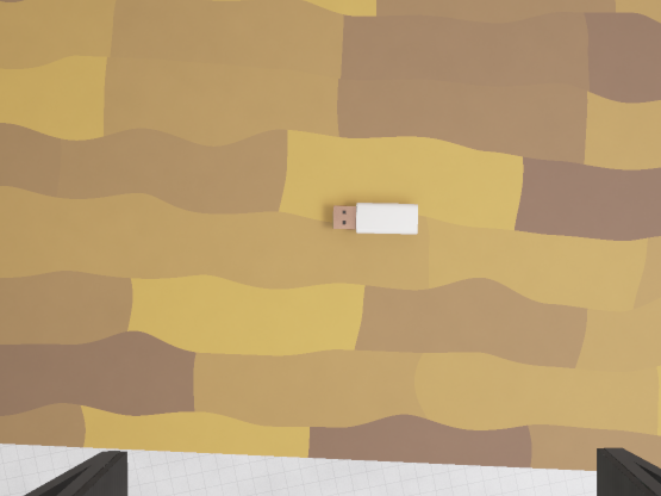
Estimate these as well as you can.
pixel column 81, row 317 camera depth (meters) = 0.40
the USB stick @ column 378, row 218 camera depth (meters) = 0.39
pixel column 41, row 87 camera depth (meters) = 0.40
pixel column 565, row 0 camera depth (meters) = 0.39
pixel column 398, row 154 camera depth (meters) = 0.40
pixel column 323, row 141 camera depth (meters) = 0.40
